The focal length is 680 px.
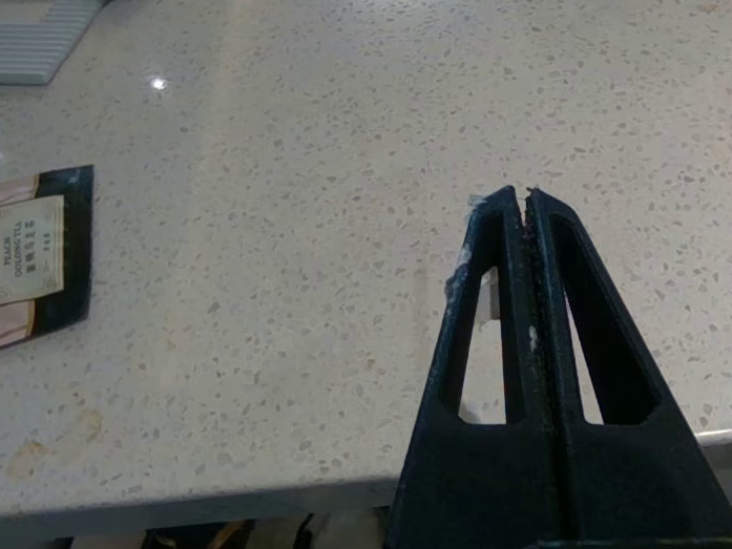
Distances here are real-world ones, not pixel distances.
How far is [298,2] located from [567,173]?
21.2 cm

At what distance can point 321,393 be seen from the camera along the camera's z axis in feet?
0.875

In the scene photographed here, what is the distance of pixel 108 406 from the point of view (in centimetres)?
29.1

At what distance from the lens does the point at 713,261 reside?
0.246 meters

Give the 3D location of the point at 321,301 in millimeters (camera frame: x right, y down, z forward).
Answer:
(-17, 11, 288)

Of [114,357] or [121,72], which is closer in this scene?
[114,357]

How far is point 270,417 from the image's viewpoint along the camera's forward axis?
0.879 feet

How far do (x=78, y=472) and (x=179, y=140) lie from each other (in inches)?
6.69

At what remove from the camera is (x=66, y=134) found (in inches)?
15.47

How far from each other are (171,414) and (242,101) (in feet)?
0.565

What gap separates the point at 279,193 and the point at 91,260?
9.2 centimetres

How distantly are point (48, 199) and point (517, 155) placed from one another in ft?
0.778

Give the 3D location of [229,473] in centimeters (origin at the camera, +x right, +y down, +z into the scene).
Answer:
(-4.8, 7.3, 26.1)

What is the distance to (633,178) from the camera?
10.80 inches

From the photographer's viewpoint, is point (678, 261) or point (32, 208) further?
point (32, 208)

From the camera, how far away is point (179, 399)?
283mm

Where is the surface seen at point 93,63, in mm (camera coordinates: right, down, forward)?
(-160, -127, 425)

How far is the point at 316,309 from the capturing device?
287mm

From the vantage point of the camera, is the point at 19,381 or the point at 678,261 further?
the point at 19,381

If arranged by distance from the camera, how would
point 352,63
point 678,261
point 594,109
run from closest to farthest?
point 678,261 < point 594,109 < point 352,63

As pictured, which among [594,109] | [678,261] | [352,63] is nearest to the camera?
[678,261]

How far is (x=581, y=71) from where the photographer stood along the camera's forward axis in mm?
317
